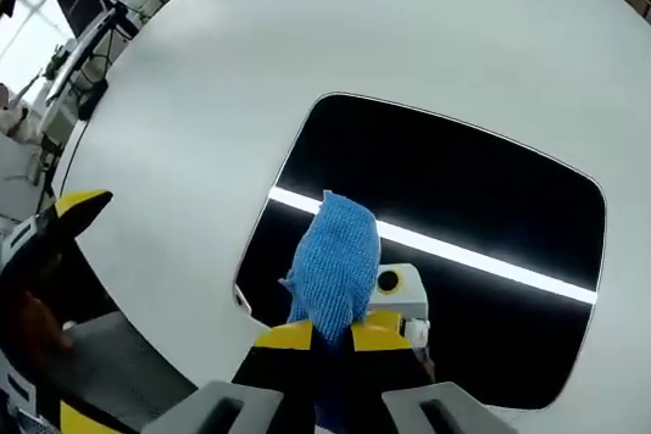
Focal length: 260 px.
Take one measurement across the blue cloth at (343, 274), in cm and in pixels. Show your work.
Physical size ≈ 3.9 cm
Opposite edges: (295, 252), (373, 288)
Apparent size = sqrt((373 - 295)^2 + (288 - 252)^2) = 86 px
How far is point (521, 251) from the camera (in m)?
0.113
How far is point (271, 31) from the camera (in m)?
0.235
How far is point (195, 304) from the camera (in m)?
0.162
